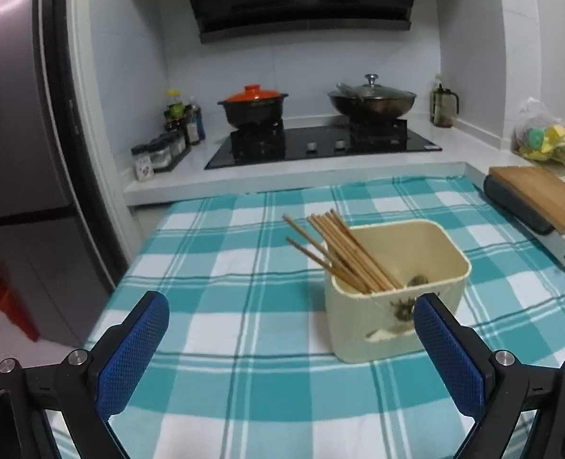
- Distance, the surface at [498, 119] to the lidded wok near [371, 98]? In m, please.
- about 0.478m
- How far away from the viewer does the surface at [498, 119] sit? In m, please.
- about 0.766m
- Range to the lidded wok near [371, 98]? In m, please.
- about 0.812m
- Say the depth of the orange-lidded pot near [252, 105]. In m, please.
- about 0.887m
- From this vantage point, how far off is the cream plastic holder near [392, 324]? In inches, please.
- about 11.6in
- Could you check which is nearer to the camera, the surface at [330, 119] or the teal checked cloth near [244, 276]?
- the teal checked cloth near [244, 276]
